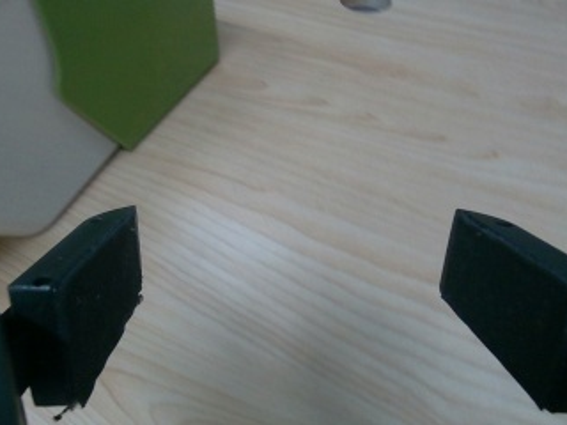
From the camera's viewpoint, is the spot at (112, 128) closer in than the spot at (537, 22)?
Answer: yes
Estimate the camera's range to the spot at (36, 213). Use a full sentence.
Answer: As far as I can tell, the spot at (36, 213) is 20cm from the camera.
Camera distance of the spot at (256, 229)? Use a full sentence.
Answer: The distance between the camera and the spot at (256, 229) comes out to 22cm.
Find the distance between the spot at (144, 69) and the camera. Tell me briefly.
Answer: The scene depth at the spot at (144, 69) is 23cm.
